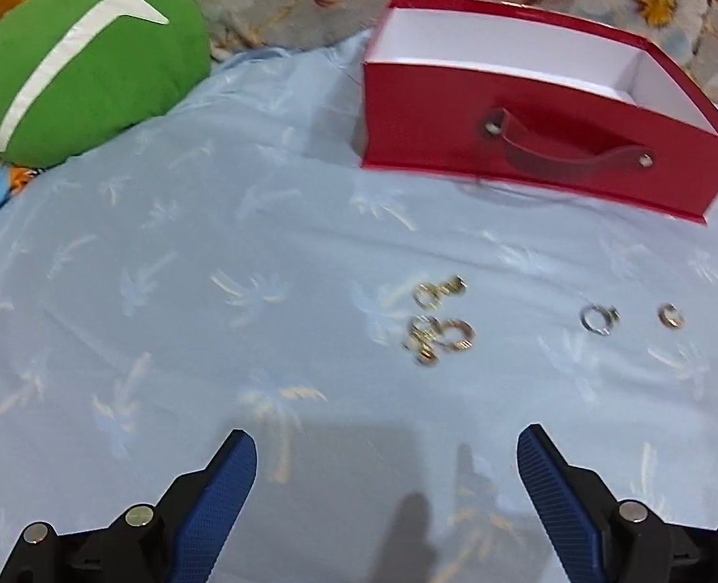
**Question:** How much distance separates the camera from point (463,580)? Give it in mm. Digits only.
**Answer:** 125

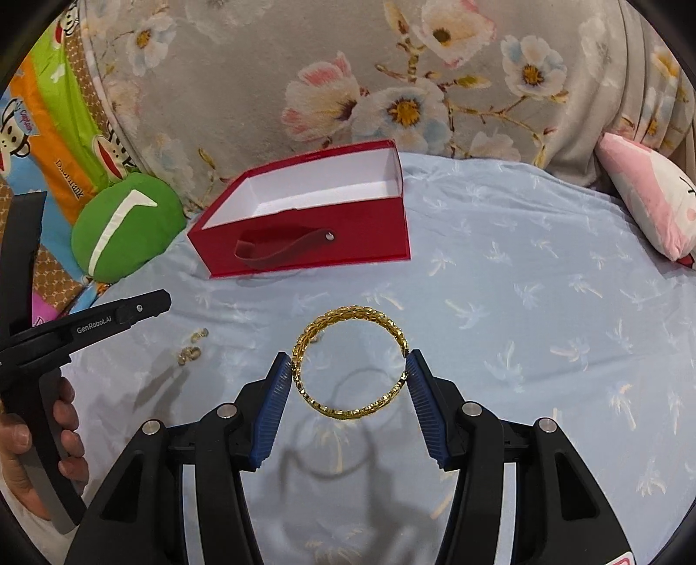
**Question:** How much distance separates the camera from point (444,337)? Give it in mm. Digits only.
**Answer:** 244

